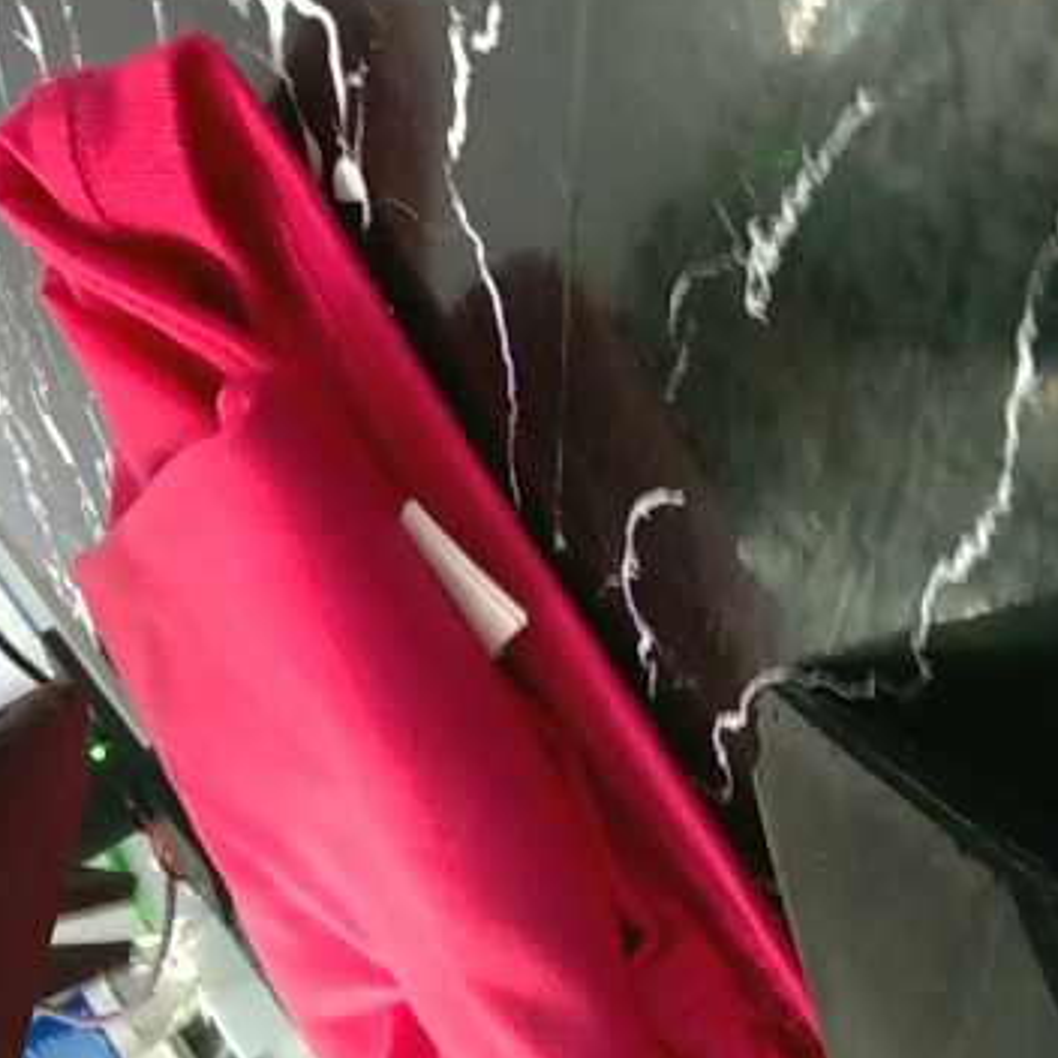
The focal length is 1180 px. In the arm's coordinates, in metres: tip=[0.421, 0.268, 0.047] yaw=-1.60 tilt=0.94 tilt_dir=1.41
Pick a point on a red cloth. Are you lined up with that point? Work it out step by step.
Red cloth: at (527, 963)
Where the gripper would land if lowered straight down: (627, 576)
Gap right in the picture ≈ 0.019 m, after correcting for the viewing angle (in raw pixels, the point is left of the landing spot)
Gap up in the picture ≈ -0.044 m
Picture right, in the arm's axes = (cos(yaw), sin(yaw)) = (cos(-1.60), sin(-1.60)) = (-0.029, -1.000)
Picture up, in the arm's axes = (-sin(yaw), cos(yaw)) = (1.000, -0.029)
Move = gap right * picture right + gap up * picture up = 0.019 * (-0.029, -1.000) + (-0.044) * (1.000, -0.029) = (-0.045, -0.018) m
Goal = tip + move = (0.421, 0.268) + (-0.045, -0.018) = (0.376, 0.250) m
Length of the move = sqrt((-0.045)^2 + (-0.018)^2) = 0.048 m
Lined up (within 0.02 m)? 0.048 >= 0.02, so no
